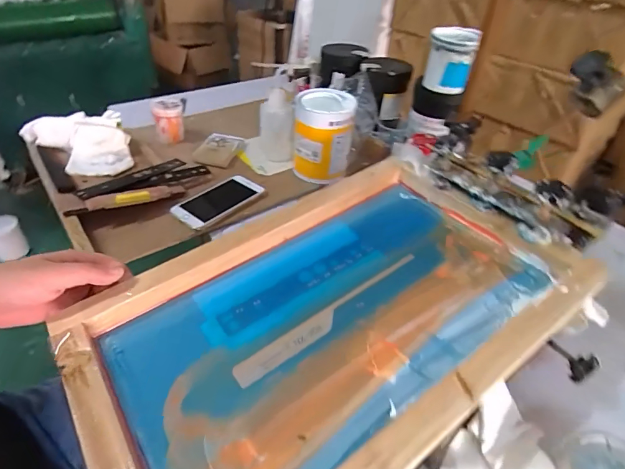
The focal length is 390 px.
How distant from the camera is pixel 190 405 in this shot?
1.137 feet

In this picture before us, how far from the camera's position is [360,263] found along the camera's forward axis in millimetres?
470

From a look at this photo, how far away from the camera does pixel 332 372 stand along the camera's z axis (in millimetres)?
366

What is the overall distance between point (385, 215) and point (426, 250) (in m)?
0.077

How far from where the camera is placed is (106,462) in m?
0.302

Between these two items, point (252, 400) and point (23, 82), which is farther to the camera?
point (23, 82)

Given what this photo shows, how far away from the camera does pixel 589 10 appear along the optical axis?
1.072m

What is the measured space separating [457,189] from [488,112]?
112.5 centimetres

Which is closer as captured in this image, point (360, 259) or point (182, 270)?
point (182, 270)

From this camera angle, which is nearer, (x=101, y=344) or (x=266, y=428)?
(x=266, y=428)

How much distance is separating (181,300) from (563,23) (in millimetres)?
1281

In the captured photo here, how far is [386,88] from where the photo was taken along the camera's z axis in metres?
0.886

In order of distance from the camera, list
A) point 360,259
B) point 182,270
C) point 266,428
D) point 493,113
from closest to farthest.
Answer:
point 266,428
point 182,270
point 360,259
point 493,113

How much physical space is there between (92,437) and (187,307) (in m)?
0.147

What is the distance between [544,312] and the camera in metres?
0.388

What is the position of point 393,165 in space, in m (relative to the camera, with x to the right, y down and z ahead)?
(0.117, -0.101, 0.579)

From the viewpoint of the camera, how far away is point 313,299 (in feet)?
1.411

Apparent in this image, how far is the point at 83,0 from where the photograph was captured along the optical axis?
167.6cm

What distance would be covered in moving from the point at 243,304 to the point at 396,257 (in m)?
0.190

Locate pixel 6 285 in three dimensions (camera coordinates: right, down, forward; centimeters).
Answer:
(-28.3, 4.7, 35.2)

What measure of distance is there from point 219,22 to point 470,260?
8.519 feet

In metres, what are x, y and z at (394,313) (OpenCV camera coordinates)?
(0.086, 0.082, 0.416)

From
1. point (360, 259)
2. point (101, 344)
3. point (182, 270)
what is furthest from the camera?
point (360, 259)
